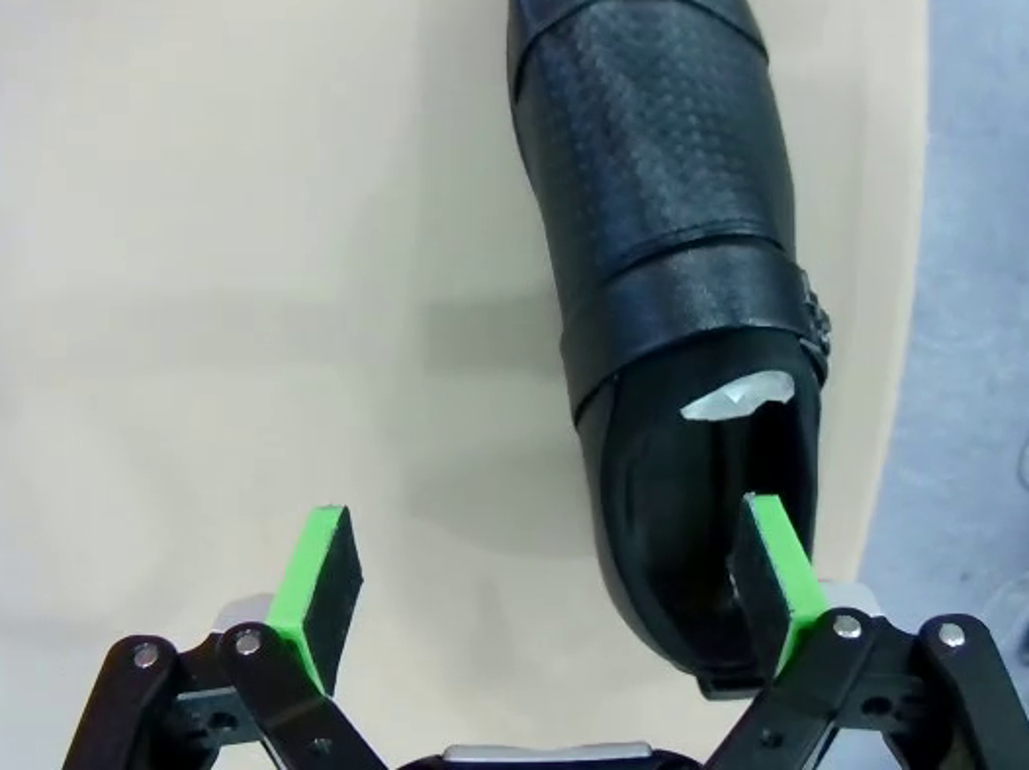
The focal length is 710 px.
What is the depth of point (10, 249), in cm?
23.4
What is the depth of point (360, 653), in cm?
29.1
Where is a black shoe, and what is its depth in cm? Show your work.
Pixel: (642, 104)
Edges: (556, 284), (794, 237)
Size in pixels = √((794 - 556)² + (284 - 237)²) = 243 px
Physical size ≈ 6.8 cm
Distance from the camera = focal length × physical size / size in pixels = 710 × 6.8 / 243 = 19.9 cm
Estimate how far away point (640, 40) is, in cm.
18.7
